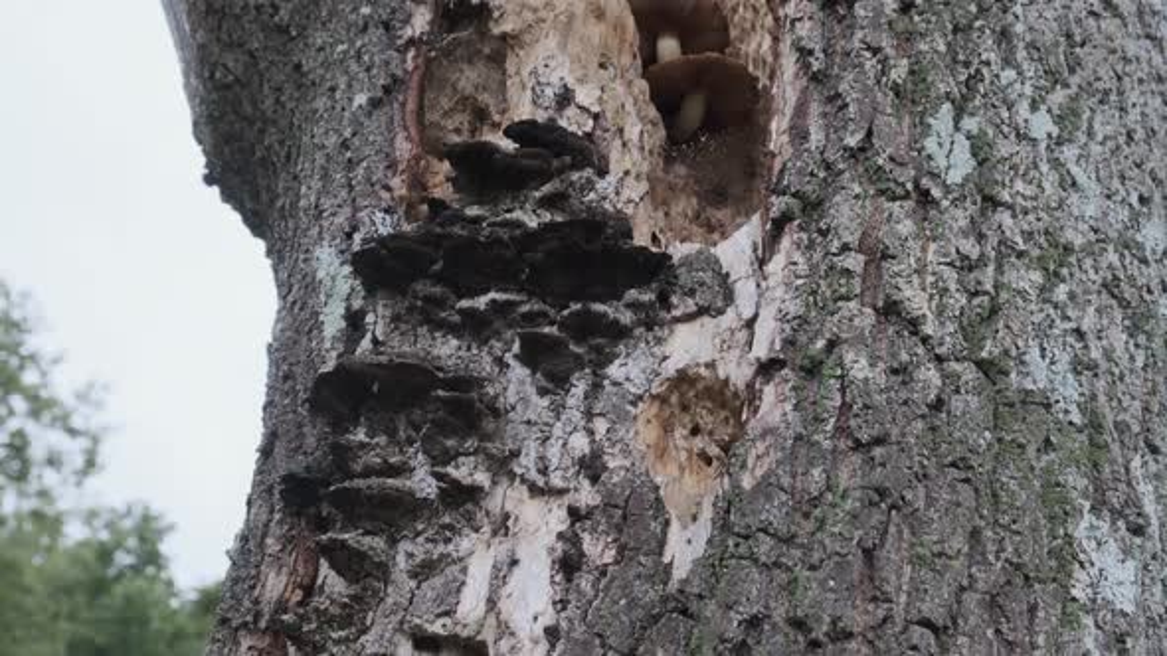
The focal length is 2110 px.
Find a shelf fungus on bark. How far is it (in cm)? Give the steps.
Position in the image: (511, 257)
Endpoints: (353, 253), (665, 261)
Size in pixels = √((665 − 353)² + (261 − 253)²) = 312 px
Real size ≈ 17.7 cm
Depth = focal length × real size / size in pixels = 2110 × 17.7 / 312 = 119.7 cm
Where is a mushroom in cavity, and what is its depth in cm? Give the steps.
Position in the image: (703, 93)
Endpoints: (649, 87), (756, 93)
Size in pixels = √((756 − 649)² + (93 − 87)²) = 107 px
Real size ≈ 6.8 cm
Depth = focal length × real size / size in pixels = 2110 × 6.8 / 107 = 134.1 cm
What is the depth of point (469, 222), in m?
1.21
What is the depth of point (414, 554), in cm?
115.2
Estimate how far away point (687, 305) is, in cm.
117.8
